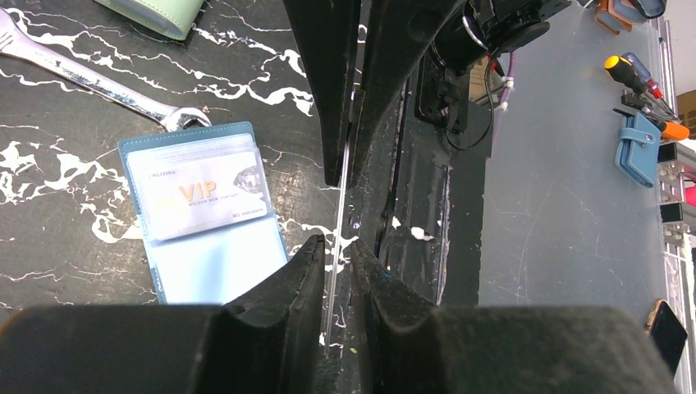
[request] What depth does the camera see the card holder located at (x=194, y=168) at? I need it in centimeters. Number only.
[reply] 27.4
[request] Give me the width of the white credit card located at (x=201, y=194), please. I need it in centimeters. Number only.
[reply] 5.5
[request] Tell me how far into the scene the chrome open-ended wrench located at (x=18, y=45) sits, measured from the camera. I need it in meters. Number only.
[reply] 0.256
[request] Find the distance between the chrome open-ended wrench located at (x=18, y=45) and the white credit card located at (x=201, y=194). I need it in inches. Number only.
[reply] 6.6
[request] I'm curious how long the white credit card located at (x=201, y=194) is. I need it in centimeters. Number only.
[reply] 9.1
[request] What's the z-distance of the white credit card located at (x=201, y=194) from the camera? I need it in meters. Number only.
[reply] 0.274
